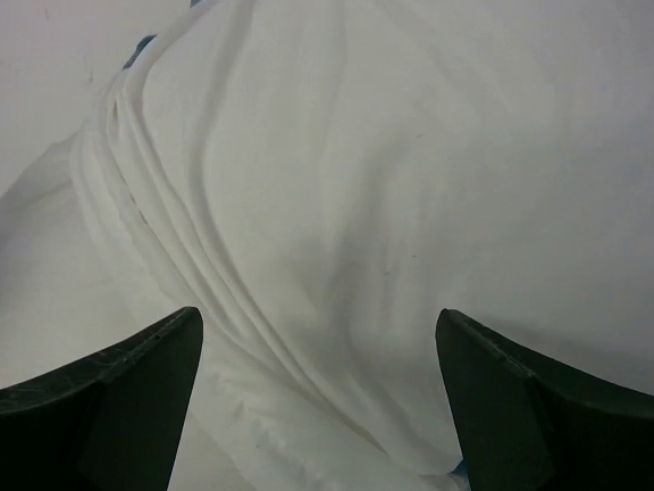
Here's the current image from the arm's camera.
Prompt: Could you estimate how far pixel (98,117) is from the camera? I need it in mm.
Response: about 250mm

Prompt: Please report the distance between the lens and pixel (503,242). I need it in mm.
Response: about 165mm

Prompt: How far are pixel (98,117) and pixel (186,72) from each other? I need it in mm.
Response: about 63mm

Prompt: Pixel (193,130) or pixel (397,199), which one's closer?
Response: pixel (397,199)

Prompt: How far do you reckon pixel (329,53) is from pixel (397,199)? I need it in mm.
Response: about 72mm

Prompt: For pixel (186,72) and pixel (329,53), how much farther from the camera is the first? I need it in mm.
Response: about 32mm

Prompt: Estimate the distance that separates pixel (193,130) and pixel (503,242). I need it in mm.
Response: about 148mm

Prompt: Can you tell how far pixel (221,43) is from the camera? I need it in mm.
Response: about 218mm

